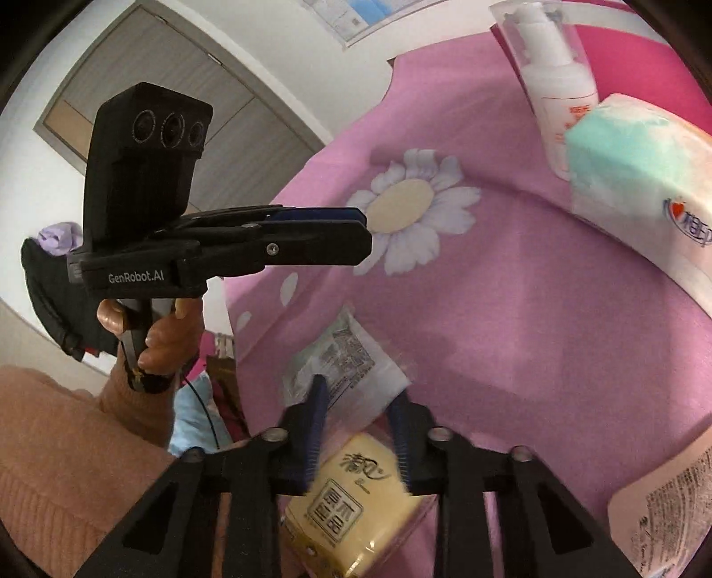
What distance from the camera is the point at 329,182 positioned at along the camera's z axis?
307 millimetres

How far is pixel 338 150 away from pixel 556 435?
0.41 meters

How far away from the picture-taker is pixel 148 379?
160mm

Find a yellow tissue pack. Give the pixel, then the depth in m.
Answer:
[352, 503], 0.088 m

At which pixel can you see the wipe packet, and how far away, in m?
(343, 360), 0.132 m

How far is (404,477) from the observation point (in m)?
0.07

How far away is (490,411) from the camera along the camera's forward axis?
9.9cm

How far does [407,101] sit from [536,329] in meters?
0.40

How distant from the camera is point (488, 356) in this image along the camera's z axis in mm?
111

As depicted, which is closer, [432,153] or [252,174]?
[432,153]

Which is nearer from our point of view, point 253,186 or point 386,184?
point 386,184

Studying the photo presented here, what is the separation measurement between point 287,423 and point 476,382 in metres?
0.08

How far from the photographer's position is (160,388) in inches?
6.75

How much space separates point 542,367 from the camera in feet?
0.31

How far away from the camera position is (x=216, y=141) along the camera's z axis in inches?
39.33

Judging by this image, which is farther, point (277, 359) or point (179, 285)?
point (277, 359)

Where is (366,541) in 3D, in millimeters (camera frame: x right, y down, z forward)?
(3, 86, 76)

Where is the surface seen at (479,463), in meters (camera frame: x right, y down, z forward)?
(0.034, 0.042, 0.064)

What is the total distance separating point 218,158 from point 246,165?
15.2 cm
